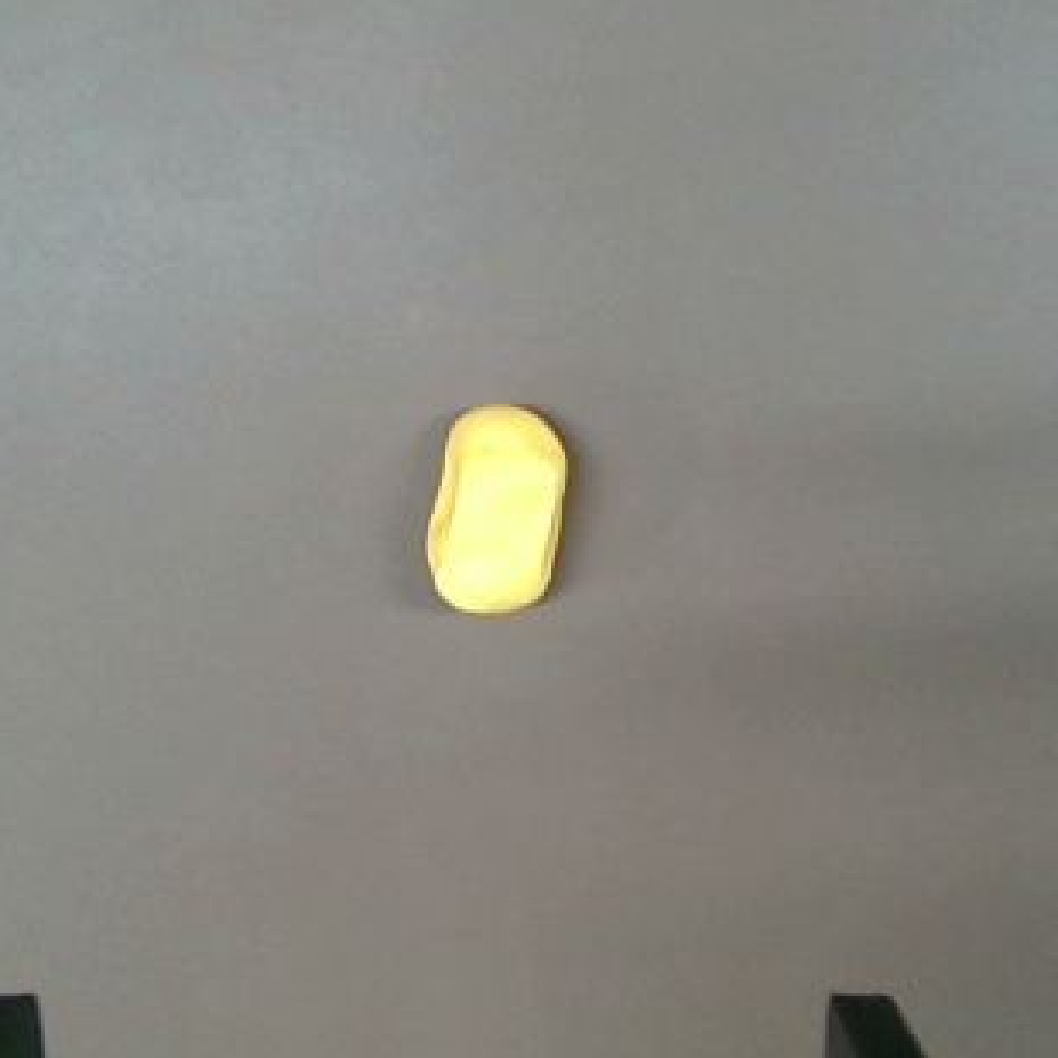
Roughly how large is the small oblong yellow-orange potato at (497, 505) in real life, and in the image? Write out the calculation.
Actual span ≈ 9.2 cm
Opposite edges: (480, 610), (514, 407)
Apparent span = √((514 − 480)² + (610 − 407)²) = 206 px
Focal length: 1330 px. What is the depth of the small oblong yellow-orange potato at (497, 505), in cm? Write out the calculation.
Depth = focal length × actual span ÷ apparent span = 1330 × 9.2 ÷ 206 = 59.4 cm
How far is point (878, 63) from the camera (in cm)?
58.0
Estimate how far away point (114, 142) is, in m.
0.601
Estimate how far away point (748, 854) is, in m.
0.660
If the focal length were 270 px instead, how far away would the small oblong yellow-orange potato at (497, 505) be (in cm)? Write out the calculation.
Depth = focal length × actual span ÷ apparent span = 270 × 9.2 ÷ 206 = 12.1 cm
